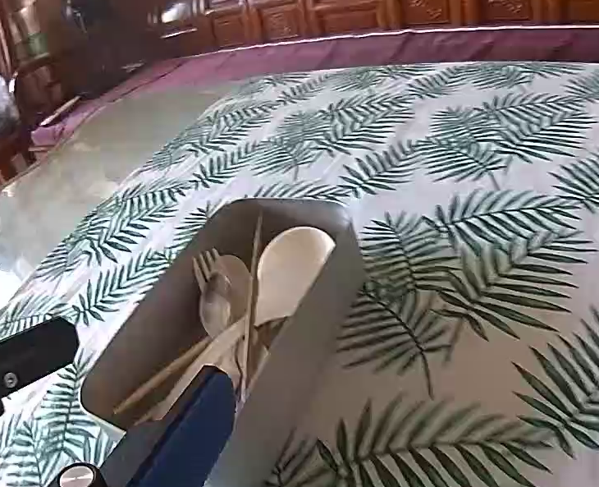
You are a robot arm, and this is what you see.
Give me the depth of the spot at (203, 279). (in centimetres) 37.8
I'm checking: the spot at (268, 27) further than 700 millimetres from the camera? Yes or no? yes
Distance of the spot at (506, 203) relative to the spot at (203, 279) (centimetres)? 24.6
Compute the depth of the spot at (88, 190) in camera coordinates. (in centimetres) 68.0
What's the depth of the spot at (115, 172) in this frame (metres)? 0.697
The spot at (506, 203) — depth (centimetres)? 38.2
